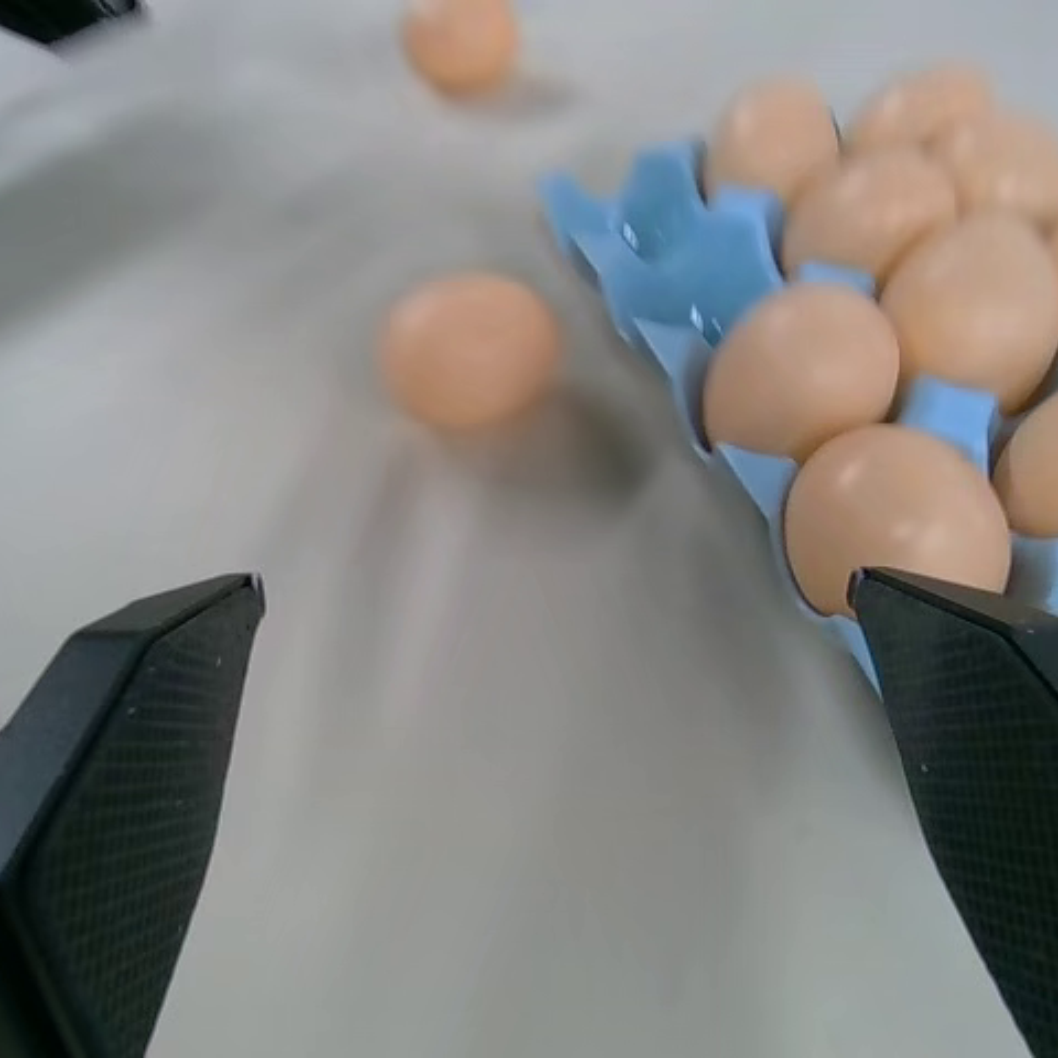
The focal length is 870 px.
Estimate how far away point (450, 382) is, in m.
0.222
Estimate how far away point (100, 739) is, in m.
0.062
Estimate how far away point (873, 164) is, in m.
0.232
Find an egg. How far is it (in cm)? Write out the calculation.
Location: (887, 494)
Endpoints: (785, 531), (994, 498)
Span in pixels = sqrt((994 - 785)^2 + (531 - 498)^2) = 212 px
Actual span ≈ 4.0 cm
Distance = focal length * actual span / span in pixels = 870 * 4.0 / 212 = 16.4 cm
